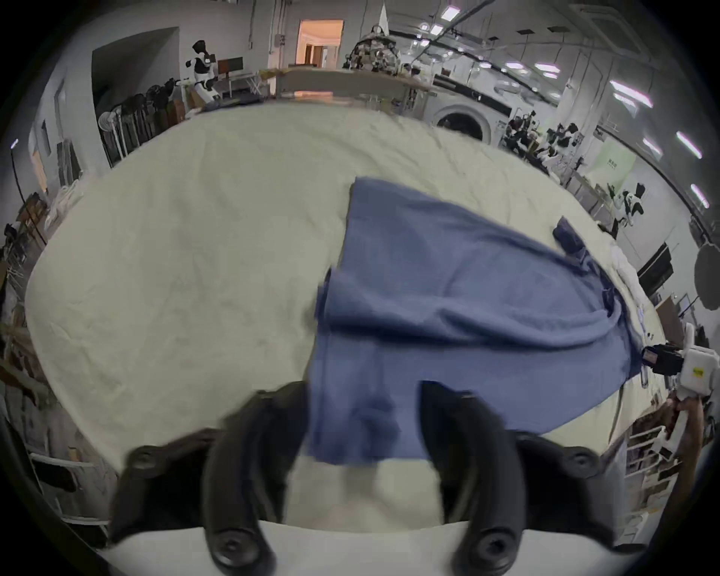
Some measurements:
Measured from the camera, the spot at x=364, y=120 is 50.7 cm away.
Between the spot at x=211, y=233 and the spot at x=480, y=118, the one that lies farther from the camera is the spot at x=480, y=118.
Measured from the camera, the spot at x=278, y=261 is 18.8 cm away.
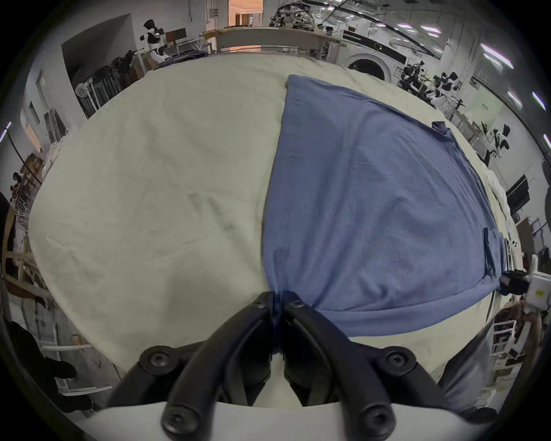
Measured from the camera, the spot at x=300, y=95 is 24.0 cm away.
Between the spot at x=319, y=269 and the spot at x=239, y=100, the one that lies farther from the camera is the spot at x=239, y=100.
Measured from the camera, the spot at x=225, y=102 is 20.9 cm away.
